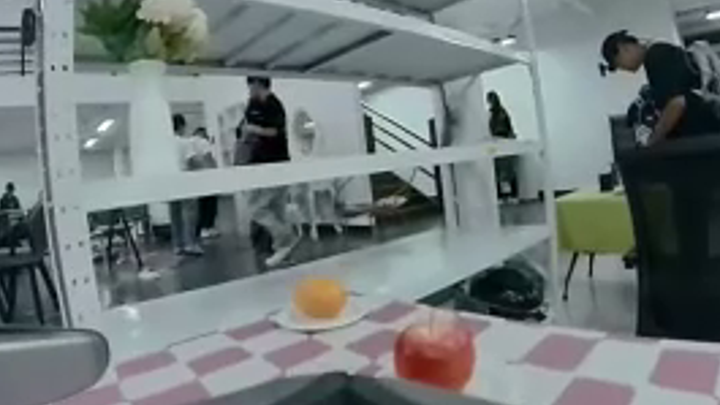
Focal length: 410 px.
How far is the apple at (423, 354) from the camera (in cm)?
38.9
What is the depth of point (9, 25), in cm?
442.5
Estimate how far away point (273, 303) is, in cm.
106.2
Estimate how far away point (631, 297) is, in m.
2.402
